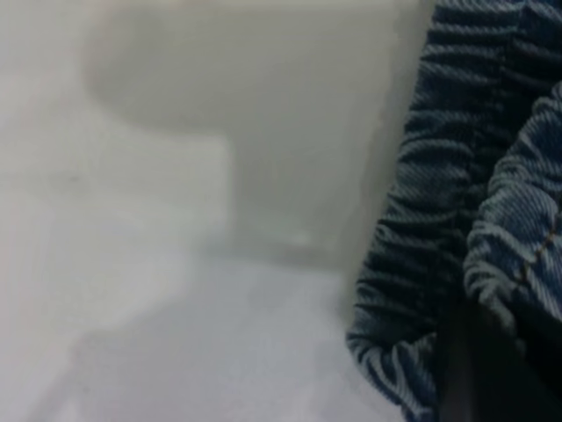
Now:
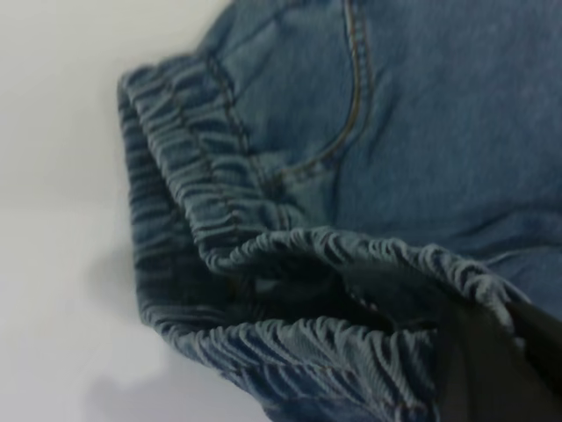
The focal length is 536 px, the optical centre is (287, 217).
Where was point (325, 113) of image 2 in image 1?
out of view
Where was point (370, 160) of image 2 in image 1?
out of view
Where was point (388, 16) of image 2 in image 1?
out of view
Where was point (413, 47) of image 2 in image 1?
out of view
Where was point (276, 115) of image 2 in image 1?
out of view
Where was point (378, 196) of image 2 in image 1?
out of view
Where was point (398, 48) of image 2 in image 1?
out of view
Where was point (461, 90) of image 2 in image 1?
out of view
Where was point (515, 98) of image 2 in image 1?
out of view
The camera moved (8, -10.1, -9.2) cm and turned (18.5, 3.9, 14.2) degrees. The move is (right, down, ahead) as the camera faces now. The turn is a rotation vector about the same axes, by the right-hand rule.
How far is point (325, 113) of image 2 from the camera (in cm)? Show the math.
Same point in image 1: out of view, so can't triangulate
Depth by eye ≈ 28.9 cm
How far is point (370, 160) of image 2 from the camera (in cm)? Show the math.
Same point in image 1: out of view, so can't triangulate
Depth by eye ≈ 28.8 cm
